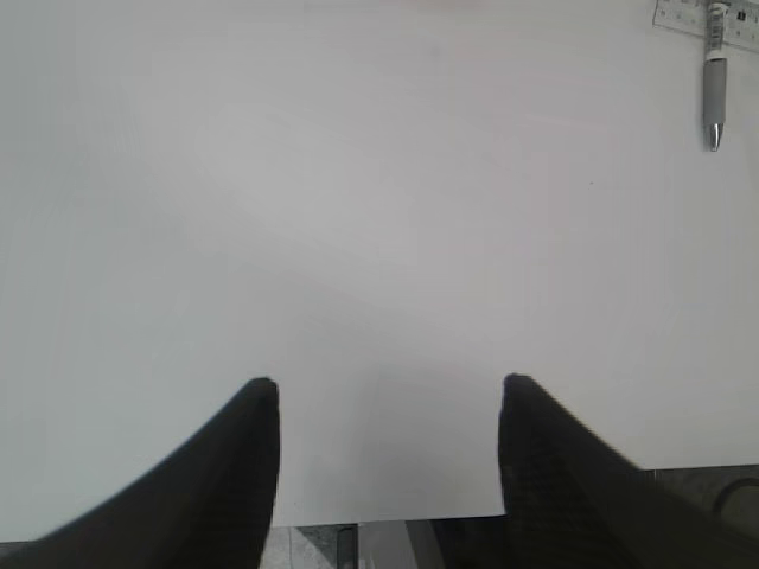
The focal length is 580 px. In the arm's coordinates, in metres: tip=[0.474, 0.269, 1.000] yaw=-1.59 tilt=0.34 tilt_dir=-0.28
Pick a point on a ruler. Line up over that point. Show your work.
Ruler: pixel (741, 34)
Where the gripper would land: (350, 302)
Gap right in the image: about 0.241 m
Gap up in the image: about 0.166 m
Image right, in the arm's axes = (cos(yaw), sin(yaw)) = (cos(-1.59), sin(-1.59)) = (-0.019, -1.000)
Image up, in the arm's axes = (-sin(yaw), cos(yaw)) = (1.000, -0.019)
Move = gap right * image right + gap up * image up = 0.241 * (-0.019, -1.000) + 0.166 * (1.000, -0.019) = (0.161, -0.244) m
Goal = tip + move = (0.474, 0.269) + (0.161, -0.244) = (0.635, 0.025) m
Distance to move = sqrt(0.161^2 + (-0.244)^2) = 0.292 m
Lined up already (within 0.02 m)? 0.292 >= 0.02, so no
